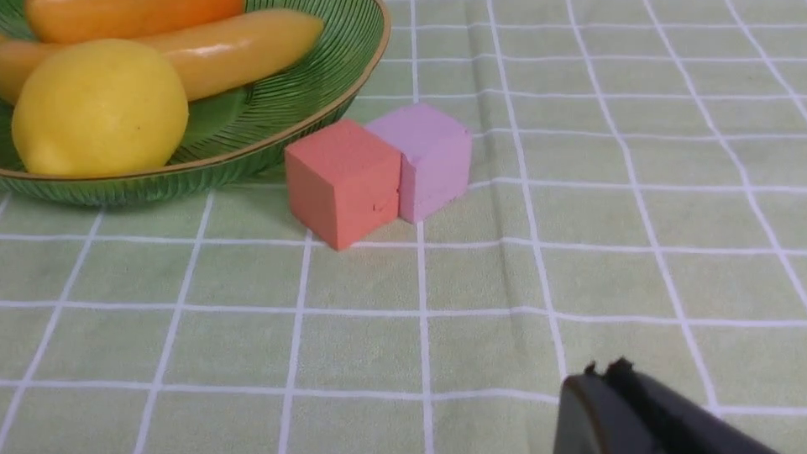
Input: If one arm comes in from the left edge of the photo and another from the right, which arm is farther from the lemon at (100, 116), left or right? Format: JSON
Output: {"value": "right"}
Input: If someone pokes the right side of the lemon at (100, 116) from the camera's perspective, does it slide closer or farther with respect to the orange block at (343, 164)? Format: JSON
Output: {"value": "farther"}
